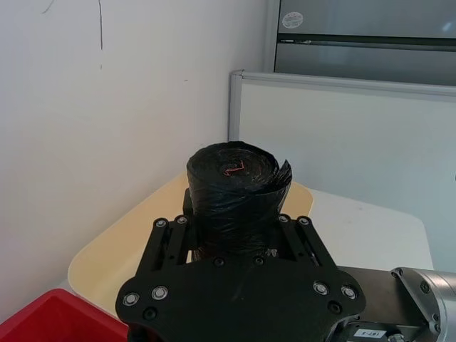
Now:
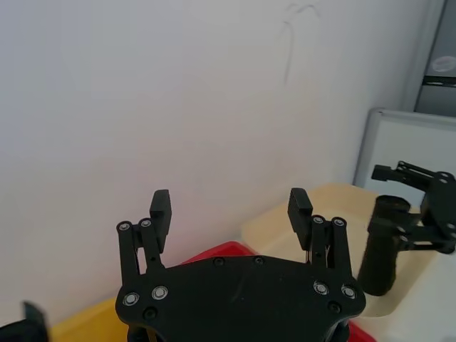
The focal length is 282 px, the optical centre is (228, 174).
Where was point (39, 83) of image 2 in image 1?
out of view
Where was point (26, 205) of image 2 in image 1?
out of view
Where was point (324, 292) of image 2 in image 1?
on the gripper
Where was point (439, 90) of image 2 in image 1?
[293, 48]
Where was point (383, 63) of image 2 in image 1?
[235, 18]
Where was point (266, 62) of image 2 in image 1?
[56, 14]
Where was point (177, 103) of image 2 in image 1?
out of view
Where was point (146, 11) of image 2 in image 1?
out of view
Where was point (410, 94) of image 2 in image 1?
[268, 53]
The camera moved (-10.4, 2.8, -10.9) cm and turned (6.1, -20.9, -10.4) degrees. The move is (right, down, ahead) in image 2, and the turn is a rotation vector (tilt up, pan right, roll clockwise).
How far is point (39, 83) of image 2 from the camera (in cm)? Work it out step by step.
Match in image 1: out of view, so can't triangulate
Depth ≈ 29.1 cm
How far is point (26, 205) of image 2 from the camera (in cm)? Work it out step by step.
Match in image 1: out of view, so can't triangulate
Depth ≈ 31.8 cm
